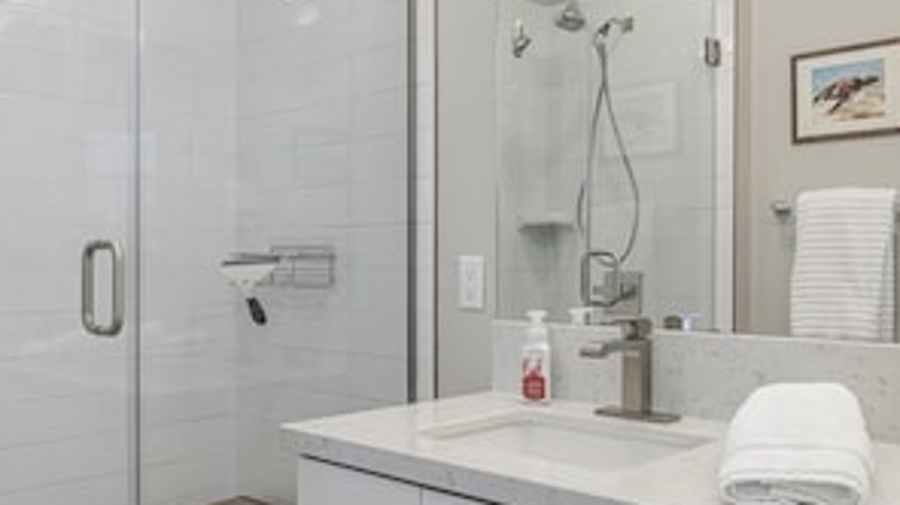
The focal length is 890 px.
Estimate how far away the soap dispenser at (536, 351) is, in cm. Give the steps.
Endpoints: (536, 310), (536, 403)
True span ~ 17.6 cm
Span in the image = 403 - 310 = 93 px
Distance = focal length * true span / span in the image = 890 * 17.6 / 93 = 168.4 cm
